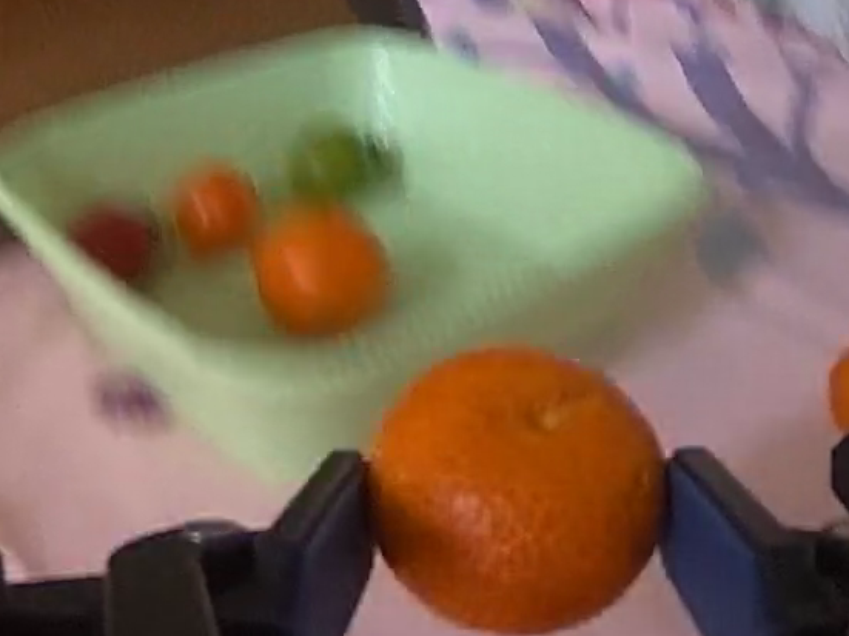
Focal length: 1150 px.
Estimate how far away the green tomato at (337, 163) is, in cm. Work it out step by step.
Actual size ≈ 3.9 cm
Opposite edges: (287, 163), (392, 163)
Size in the image = 392 − 287 = 105 px
Distance from the camera = focal length × actual size ÷ size in the image = 1150 × 3.9 ÷ 105 = 42.7 cm
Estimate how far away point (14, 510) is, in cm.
26.1
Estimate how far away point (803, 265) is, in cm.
39.1
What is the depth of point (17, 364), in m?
0.32
